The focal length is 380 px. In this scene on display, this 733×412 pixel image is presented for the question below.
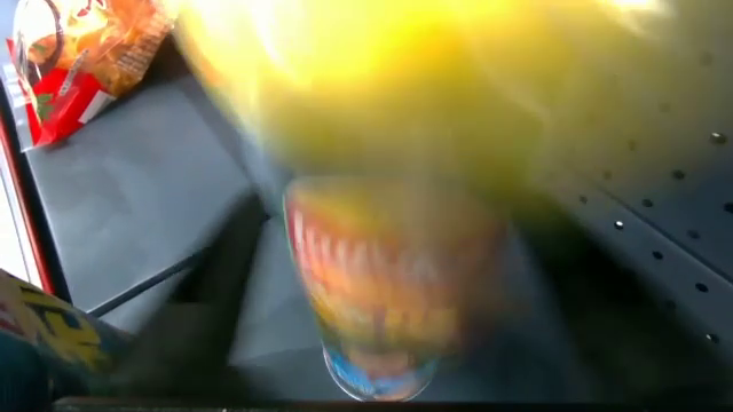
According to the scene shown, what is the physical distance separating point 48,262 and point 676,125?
1.195ft

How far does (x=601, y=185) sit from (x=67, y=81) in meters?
0.395

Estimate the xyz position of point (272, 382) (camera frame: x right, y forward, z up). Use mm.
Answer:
(-50, 203, -94)

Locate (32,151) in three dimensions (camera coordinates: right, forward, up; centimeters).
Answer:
(-26.2, 29.5, 4.5)

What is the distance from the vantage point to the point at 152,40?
312 mm

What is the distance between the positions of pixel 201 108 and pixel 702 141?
0.340 meters

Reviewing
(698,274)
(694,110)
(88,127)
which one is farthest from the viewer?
(88,127)

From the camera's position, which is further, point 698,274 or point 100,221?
point 100,221

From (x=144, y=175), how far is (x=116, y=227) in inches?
1.84

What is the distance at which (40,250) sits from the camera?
251mm

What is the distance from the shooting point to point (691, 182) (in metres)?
0.179

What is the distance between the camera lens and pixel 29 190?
27.8 centimetres

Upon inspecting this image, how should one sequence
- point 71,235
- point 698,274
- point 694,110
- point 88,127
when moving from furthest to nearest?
point 88,127 > point 71,235 > point 698,274 > point 694,110

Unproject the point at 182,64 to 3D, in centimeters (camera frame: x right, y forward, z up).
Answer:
(-17.8, 36.5, 14.0)

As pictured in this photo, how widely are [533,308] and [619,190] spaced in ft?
0.274

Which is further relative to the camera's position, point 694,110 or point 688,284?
point 688,284

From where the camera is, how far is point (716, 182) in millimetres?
171

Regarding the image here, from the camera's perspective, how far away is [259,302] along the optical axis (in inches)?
9.00

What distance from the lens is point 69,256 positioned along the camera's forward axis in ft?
0.796

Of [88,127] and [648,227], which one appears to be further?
[88,127]

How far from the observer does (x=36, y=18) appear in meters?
0.281

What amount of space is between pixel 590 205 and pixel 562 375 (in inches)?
3.97

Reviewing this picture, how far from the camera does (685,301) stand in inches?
8.31
